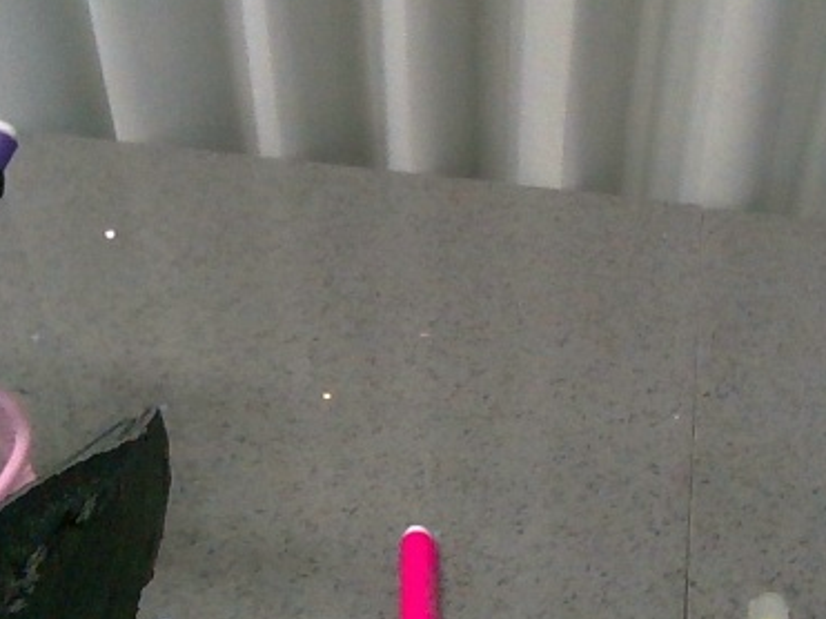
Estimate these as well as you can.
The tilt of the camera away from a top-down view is 55°.
